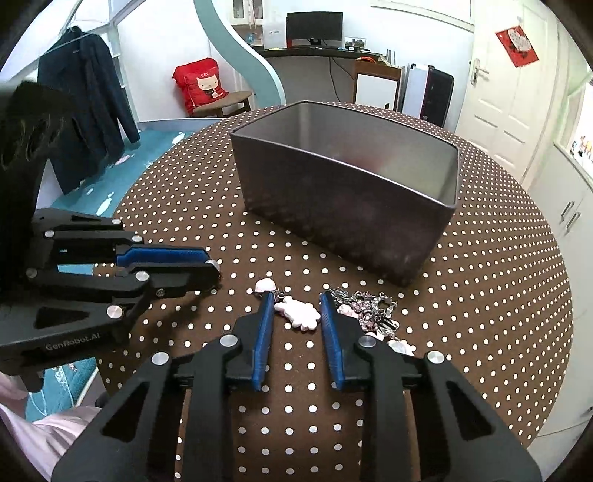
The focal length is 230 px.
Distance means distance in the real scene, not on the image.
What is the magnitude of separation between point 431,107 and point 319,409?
1750mm

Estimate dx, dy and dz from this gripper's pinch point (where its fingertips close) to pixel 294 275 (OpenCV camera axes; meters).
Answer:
(-0.002, -0.015, 0.017)

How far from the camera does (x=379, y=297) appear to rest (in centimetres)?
13.1

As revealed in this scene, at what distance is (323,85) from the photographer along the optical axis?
1835 millimetres

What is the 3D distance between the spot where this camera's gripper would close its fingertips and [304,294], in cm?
1.0

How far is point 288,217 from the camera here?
0.524 ft

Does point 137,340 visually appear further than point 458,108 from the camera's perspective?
No

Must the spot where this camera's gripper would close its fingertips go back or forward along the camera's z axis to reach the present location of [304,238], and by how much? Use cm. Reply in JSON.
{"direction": "forward", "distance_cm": 3.7}

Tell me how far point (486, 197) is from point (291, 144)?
9.25 inches

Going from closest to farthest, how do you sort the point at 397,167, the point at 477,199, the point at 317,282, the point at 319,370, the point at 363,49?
the point at 319,370
the point at 317,282
the point at 397,167
the point at 477,199
the point at 363,49

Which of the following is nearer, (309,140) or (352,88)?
(309,140)

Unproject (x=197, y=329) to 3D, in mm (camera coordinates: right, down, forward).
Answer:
(-59, 53, 121)

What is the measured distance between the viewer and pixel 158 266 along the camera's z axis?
10.6 cm

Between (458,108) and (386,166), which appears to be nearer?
(386,166)

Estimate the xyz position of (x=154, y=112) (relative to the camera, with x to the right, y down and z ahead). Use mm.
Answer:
(-1046, -952, 1248)

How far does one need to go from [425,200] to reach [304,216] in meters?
0.079

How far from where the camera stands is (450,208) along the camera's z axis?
8.5 cm

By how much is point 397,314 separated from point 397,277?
0.076 feet

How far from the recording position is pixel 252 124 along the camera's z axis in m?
0.152

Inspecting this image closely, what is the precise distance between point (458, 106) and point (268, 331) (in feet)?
7.260

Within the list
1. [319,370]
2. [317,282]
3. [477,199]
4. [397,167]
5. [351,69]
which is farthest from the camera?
[351,69]

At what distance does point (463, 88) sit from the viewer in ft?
3.889

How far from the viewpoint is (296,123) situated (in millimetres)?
189

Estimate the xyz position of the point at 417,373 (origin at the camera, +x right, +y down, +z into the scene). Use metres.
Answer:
(0.043, 0.046, 0.063)

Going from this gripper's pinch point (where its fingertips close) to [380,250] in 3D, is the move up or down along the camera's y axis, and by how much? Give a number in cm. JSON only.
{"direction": "up", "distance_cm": 3.2}

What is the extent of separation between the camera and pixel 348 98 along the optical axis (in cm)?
182.8

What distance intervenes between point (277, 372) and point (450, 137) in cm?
43.4
